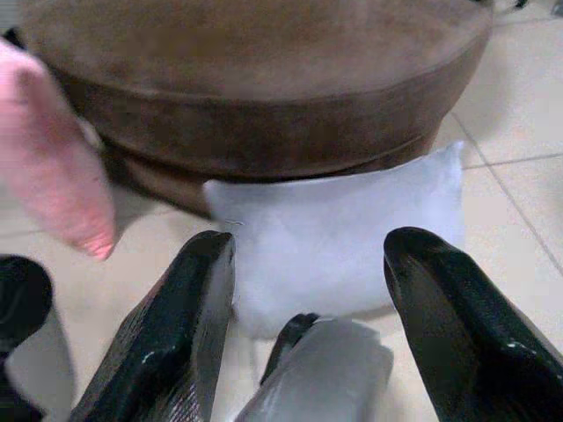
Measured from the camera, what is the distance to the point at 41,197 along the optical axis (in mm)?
587

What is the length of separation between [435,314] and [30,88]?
1.897 feet

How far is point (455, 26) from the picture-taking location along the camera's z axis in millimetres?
462

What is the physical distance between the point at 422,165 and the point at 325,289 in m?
0.24

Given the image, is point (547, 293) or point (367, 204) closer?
point (367, 204)

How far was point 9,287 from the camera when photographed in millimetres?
330

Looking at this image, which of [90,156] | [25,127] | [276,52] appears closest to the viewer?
[276,52]

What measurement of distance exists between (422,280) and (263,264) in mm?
432

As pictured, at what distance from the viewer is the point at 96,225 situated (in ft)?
2.18

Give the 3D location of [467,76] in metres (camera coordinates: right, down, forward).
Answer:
(0.279, -0.199, 0.526)

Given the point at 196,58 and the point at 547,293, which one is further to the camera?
the point at 547,293

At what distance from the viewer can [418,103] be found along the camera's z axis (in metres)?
0.48

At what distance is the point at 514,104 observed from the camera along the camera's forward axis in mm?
904

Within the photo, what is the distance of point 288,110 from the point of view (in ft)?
1.43

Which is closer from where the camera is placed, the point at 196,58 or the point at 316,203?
the point at 196,58

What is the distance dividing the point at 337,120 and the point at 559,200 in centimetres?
58.8

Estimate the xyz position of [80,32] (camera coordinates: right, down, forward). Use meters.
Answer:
(-0.269, -0.238, 0.471)

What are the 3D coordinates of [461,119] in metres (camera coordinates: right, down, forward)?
(0.456, -0.229, 0.891)

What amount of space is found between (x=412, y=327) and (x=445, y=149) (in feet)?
1.75

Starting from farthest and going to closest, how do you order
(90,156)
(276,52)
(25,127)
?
(90,156), (25,127), (276,52)

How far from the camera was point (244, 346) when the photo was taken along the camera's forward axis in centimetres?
59.2

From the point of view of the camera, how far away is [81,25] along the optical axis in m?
0.47

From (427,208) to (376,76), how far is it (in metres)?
0.21
